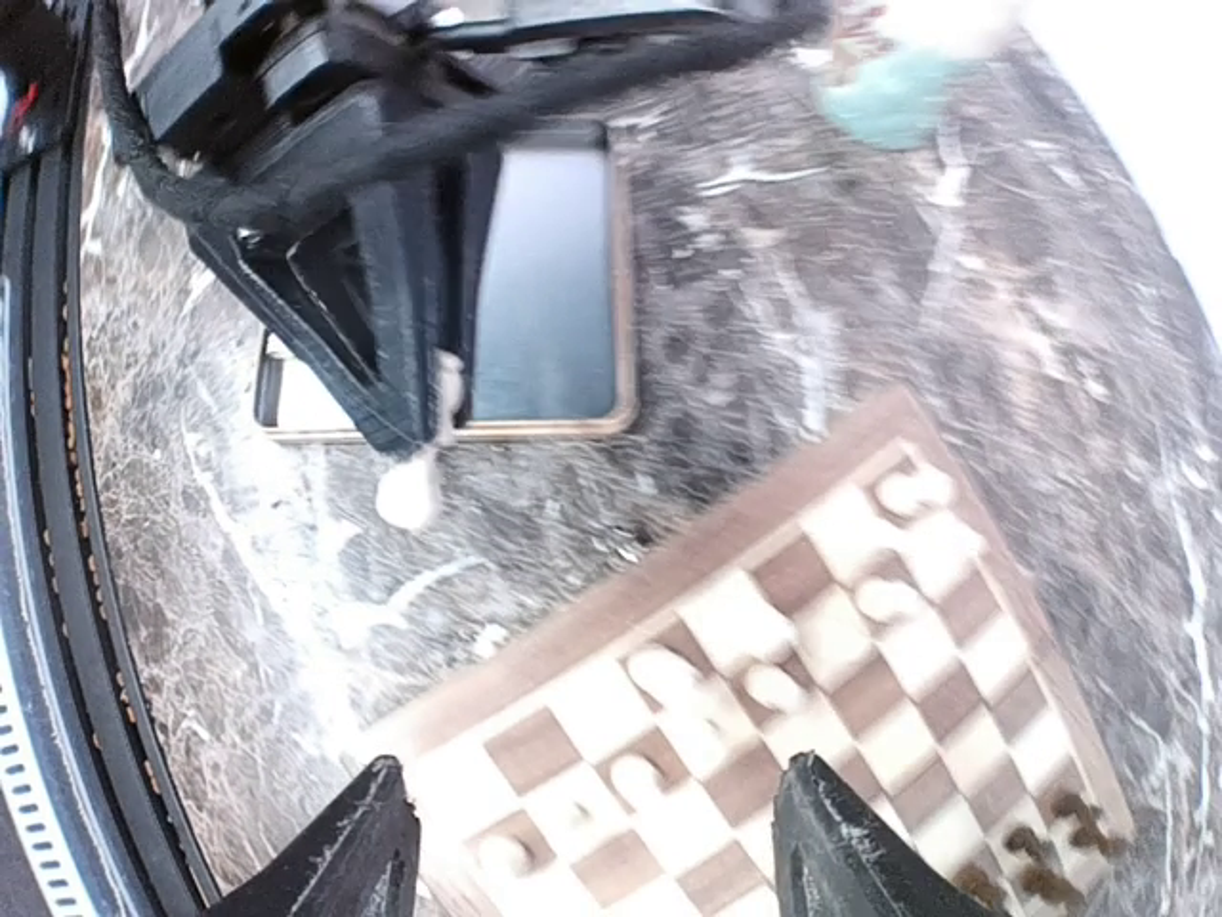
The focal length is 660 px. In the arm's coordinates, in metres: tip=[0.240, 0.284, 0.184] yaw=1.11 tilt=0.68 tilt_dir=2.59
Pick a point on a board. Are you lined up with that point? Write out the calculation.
Board: at (573, 631)
Where the gripper would land if lowered straight down: (570, 688)
Gap right in the picture ≈ 0.001 m
Gap up in the picture ≈ 0.022 m
Picture right, in the arm's axes = (cos(yaw), sin(yaw)) = (cos(1.11), sin(1.11)) = (0.445, 0.896)
Picture up, in the arm's axes = (-sin(yaw), cos(yaw)) = (-0.896, 0.445)
Move = gap right × picture right + gap up × picture up = 0.001 × (0.445, 0.896) + 0.022 × (-0.896, 0.445) = (-0.019, 0.011) m
Goal = tip + move = (0.240, 0.284) + (-0.019, 0.011) = (0.221, 0.295) m
Length of the move = √((-0.019)² + 0.011²) = 0.022 m
Lined up (within 0.02 m)? 0.022 ≥ 0.02, so no
